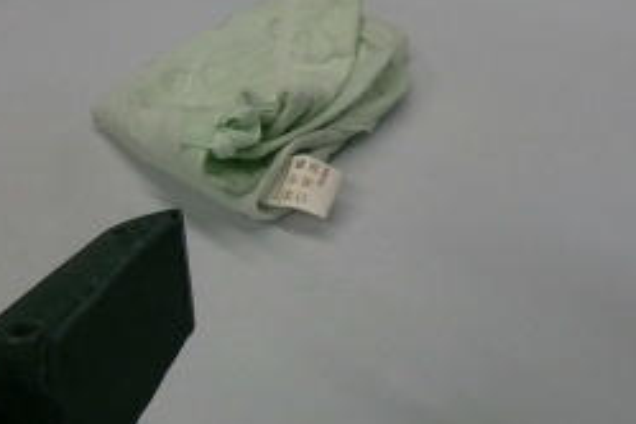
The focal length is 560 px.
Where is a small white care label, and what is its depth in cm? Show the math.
Pixel: (307, 182)
Endpoints: (297, 207), (316, 160)
Size in pixels = sqrt((316 - 297)^2 + (207 - 160)^2) = 51 px
Actual size: about 1.8 cm
Depth = focal length * actual size / size in pixels = 560 * 1.8 / 51 = 19.8 cm
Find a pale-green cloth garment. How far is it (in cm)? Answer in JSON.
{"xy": [259, 121], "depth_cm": 20.0}
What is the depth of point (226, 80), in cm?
23.4
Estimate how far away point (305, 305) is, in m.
0.167
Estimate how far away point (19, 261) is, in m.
0.187
